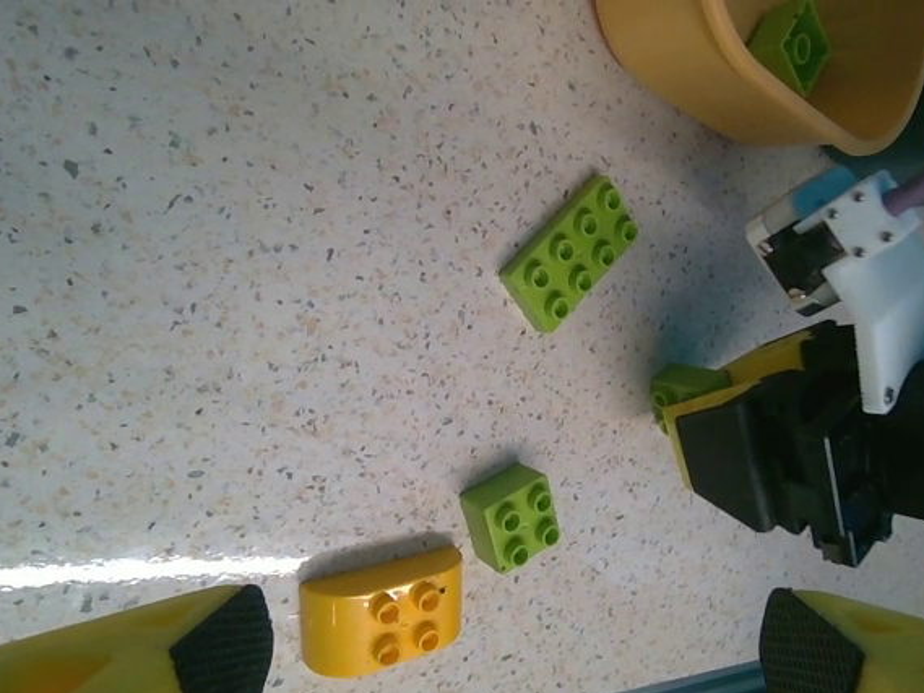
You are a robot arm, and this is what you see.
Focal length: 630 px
From which side of the photo should a sideways-moving cover start so that the yellow lego at (374, 617) stays visible longer than the small green lego at (790, 41), right or left? -> right
To close the sideways distance to the small green lego at (790, 41), should the arm shift left or right as seen by the wrist camera? -> right
If you extend the line from the yellow lego at (374, 617) through the small green brick at (562, 263) beyond the small green brick at (562, 263), does it keep heading left or right horizontally? -> right
Which of the yellow lego at (374, 617) or the small green lego at (790, 41) leaves more empty space between itself and the top of the image? -> the yellow lego
